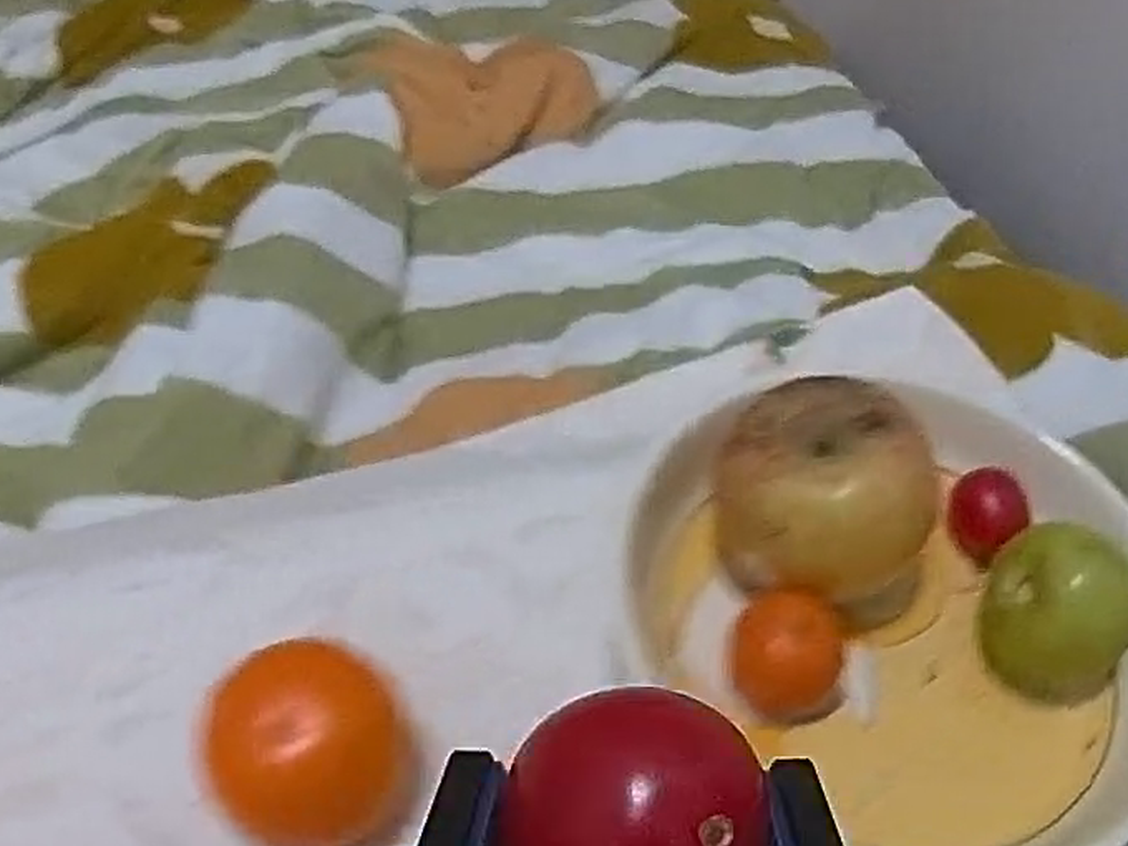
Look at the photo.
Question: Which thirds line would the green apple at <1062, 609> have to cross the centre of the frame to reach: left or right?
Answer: Left.

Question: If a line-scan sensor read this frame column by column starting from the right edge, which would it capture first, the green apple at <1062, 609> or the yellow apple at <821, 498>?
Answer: The green apple.

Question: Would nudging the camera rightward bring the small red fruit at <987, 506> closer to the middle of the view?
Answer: Yes.

